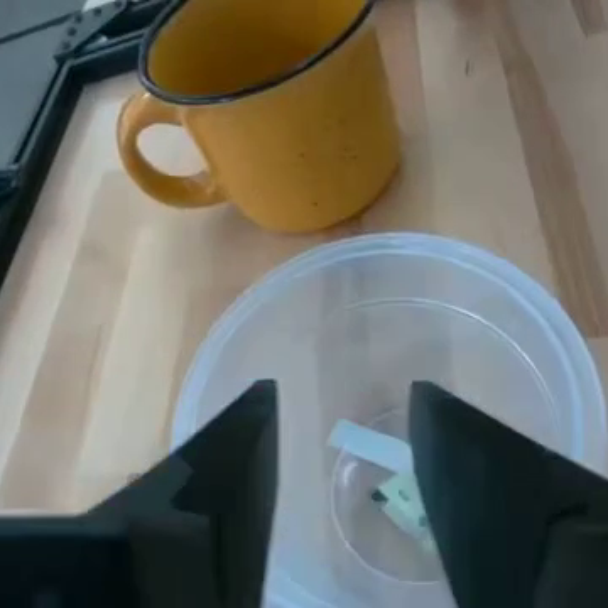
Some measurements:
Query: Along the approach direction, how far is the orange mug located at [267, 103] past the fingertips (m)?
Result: ~0.130 metres.
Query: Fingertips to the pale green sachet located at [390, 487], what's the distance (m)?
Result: ~0.101 metres.
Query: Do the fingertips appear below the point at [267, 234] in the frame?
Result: Yes.
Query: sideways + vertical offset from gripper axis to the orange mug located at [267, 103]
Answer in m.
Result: 0.021 metres left; 0.058 metres up.
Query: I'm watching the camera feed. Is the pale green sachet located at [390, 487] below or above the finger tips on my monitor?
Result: Below.
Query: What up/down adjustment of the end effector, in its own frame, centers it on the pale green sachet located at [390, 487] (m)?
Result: 0.072 metres down.
